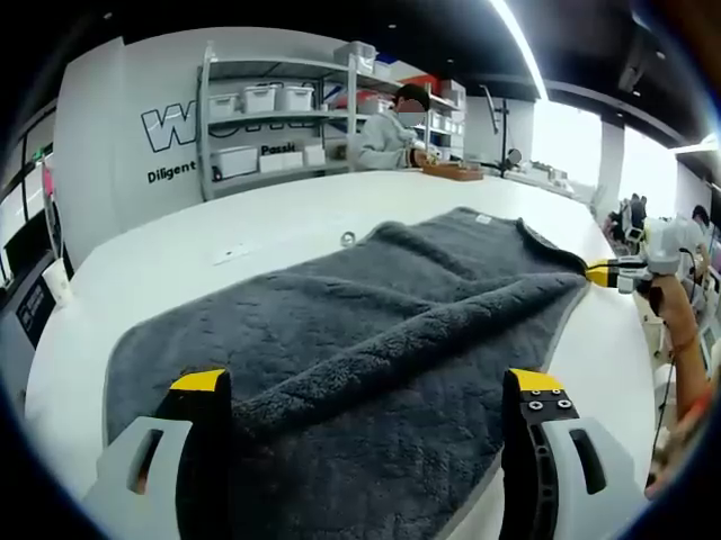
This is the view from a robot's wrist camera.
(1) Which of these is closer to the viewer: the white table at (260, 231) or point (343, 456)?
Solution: point (343, 456)
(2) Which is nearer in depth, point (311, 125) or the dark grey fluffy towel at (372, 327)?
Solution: the dark grey fluffy towel at (372, 327)
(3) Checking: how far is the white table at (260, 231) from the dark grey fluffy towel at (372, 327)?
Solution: about 32.7 cm
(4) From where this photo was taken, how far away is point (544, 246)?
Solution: about 32.8 cm
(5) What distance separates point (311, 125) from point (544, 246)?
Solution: about 296.1 cm
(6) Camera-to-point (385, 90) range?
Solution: about 276.2 cm
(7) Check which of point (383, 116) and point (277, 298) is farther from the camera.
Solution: point (383, 116)
